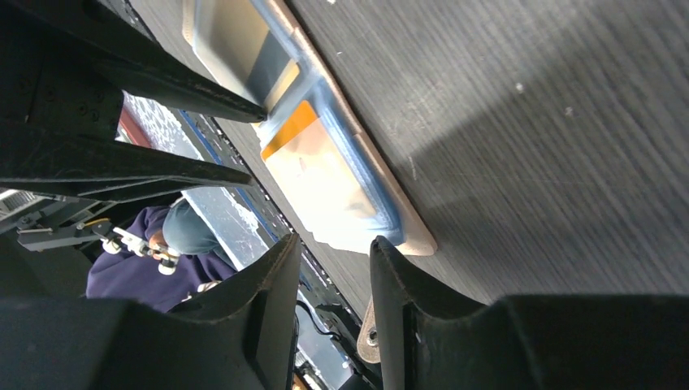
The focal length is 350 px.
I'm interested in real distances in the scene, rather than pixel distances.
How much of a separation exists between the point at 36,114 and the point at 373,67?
0.134 meters

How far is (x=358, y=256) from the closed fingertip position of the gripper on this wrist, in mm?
68

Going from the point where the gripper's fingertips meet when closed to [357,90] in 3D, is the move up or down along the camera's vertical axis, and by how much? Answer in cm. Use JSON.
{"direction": "up", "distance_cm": 5.6}

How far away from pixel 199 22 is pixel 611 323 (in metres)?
0.205

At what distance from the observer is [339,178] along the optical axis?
149mm

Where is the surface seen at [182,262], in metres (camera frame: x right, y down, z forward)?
(-0.455, 0.183, 1.009)

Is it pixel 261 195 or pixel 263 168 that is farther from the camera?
pixel 261 195

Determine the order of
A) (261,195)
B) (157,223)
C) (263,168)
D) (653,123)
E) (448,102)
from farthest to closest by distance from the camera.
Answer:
(157,223) → (261,195) → (263,168) → (448,102) → (653,123)

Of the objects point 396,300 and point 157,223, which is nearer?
point 396,300

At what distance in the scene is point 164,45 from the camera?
271 mm

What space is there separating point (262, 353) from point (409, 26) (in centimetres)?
8.7

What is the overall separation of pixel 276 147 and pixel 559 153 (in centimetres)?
13.3

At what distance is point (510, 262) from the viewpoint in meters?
0.114

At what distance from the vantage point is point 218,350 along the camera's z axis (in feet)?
0.171

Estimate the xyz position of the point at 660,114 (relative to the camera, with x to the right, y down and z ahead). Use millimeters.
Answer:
(57, -15, 62)

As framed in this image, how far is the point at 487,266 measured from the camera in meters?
0.124

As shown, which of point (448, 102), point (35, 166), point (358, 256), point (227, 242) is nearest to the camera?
point (448, 102)

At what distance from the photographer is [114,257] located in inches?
39.09

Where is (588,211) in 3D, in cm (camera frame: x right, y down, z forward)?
(5.9, 0.3, 8.3)

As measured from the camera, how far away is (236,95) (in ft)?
0.550

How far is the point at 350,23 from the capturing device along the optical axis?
107 mm

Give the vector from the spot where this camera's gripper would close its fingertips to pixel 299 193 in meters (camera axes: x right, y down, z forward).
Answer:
(-0.019, -0.021, 0.045)

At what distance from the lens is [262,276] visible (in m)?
0.095

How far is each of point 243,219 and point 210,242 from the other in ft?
1.616

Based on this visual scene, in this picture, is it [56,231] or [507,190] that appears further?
[56,231]

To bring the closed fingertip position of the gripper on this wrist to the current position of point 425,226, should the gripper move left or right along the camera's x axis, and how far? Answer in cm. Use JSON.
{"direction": "right", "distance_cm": 3.6}

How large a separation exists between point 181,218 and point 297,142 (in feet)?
2.546
